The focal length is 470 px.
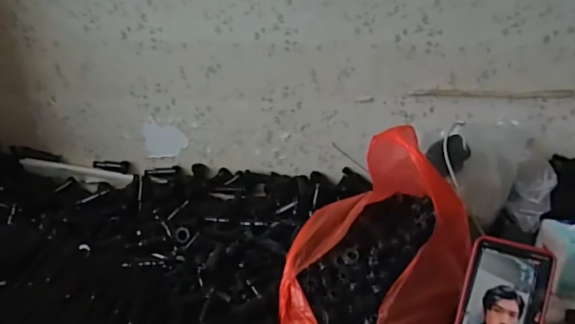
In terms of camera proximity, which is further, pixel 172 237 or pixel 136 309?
pixel 172 237

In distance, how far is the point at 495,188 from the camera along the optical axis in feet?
2.455

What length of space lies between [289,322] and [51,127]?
60.1 cm

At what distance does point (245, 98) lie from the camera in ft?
2.678

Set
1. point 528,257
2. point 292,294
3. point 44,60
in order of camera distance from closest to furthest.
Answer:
1. point 528,257
2. point 292,294
3. point 44,60

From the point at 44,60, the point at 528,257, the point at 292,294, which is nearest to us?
the point at 528,257

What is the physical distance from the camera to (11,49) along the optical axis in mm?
802

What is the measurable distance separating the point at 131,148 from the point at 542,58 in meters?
0.714

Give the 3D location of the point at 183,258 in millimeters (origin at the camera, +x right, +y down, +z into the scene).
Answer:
(-150, 139, 654)

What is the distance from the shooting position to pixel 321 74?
0.794 m

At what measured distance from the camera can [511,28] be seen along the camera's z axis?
2.473 feet

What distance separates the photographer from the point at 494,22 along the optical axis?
0.746 metres

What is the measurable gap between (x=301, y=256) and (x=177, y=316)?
16.7cm

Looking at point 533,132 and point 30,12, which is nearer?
point 30,12

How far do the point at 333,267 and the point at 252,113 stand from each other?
356 millimetres

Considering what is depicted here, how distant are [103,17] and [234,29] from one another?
21.2 cm

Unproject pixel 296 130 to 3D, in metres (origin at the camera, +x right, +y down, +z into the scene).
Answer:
(0.014, -0.056, 0.840)

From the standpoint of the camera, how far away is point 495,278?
50.3 cm

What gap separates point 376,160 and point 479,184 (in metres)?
0.236

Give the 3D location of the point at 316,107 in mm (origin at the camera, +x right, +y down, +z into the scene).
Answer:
(48, -93, 820)

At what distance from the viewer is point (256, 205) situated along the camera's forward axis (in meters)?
0.823

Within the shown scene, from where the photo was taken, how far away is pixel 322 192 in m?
0.805
